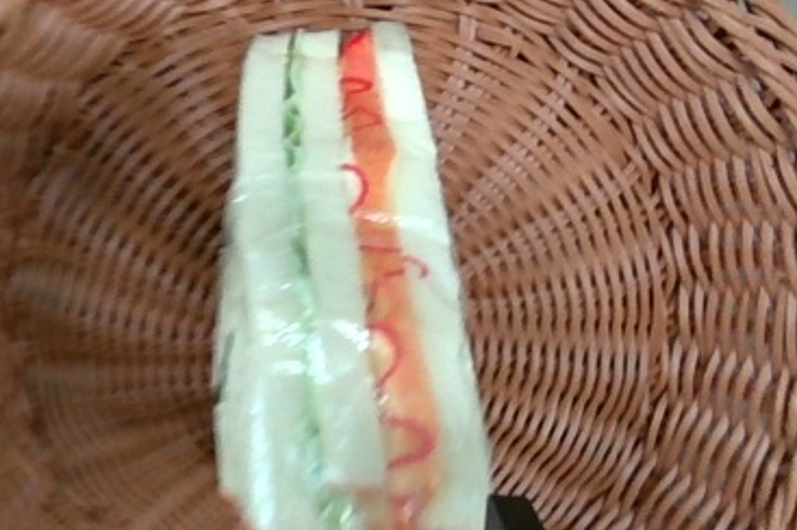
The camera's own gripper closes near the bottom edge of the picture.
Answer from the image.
[request] Which side would I find the sandwich on relative to my fingers, left or right?
[A] right [B] left
[reply] A
[request] Teleop check — nudging the hand 60 millimeters forward, would it still be short of the basket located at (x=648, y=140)?
[A] Yes [B] No
[reply] A
[request] How far is it, along the gripper's heading, from the fingertips to the sandwich in mm?
[reply] 20 millimeters.
